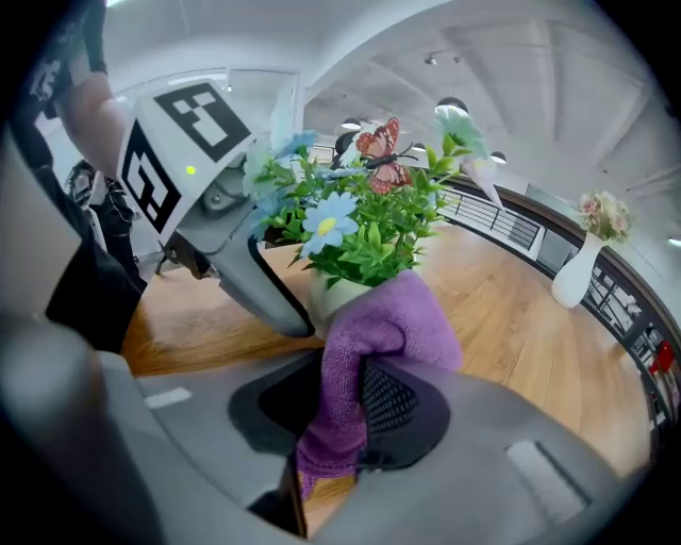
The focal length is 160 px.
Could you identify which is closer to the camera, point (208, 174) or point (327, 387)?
point (208, 174)

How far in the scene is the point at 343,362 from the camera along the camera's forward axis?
3.37 inches

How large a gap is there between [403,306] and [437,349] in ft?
0.126

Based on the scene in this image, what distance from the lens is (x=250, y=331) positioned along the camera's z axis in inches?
6.02

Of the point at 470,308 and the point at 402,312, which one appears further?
the point at 470,308

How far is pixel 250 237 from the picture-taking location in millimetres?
103

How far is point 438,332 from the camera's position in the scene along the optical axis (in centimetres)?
9.2

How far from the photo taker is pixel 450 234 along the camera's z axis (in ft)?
1.637

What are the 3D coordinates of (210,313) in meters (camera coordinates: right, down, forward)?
(-0.162, 0.054, 0.162)

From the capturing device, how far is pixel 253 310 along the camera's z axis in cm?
10.6

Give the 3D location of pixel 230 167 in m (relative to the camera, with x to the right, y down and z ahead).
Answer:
(-0.075, -0.069, 0.084)

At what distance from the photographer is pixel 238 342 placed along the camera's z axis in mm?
140

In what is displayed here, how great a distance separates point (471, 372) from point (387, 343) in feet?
0.437

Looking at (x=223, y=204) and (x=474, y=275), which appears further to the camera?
(x=474, y=275)

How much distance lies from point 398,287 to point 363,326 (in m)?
0.033

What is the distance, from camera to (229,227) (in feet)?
0.300

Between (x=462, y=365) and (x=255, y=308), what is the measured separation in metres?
0.206

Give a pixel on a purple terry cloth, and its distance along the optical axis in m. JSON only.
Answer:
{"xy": [388, 325], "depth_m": 0.092}
